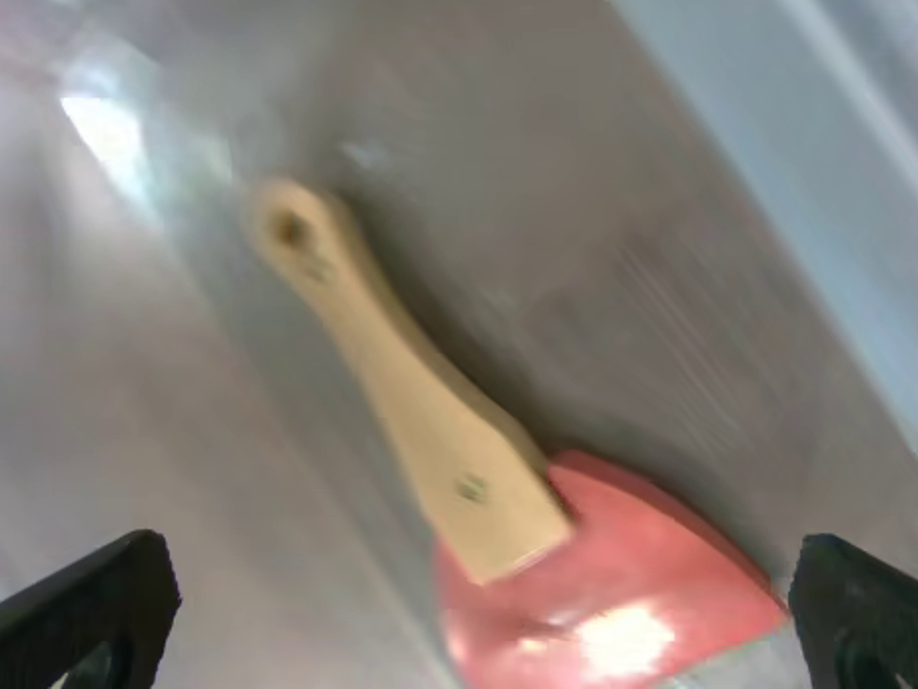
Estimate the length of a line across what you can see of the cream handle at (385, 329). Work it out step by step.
Actual size ≈ 12.5 cm
Opposite edges: (294, 184), (530, 560)
Size in pixels = √((530 - 294)² + (560 - 184)²) = 444 px
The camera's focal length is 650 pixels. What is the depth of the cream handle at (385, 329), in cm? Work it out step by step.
Distance = focal length · actual size / size in pixels = 650 · 12.5 / 444 = 18.3 cm
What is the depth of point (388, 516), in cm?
21.1
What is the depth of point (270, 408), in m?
0.220
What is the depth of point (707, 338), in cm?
17.8
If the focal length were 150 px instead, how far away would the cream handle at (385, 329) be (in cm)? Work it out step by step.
Distance = focal length · actual size / size in pixels = 150 · 12.5 / 444 = 4.2 cm
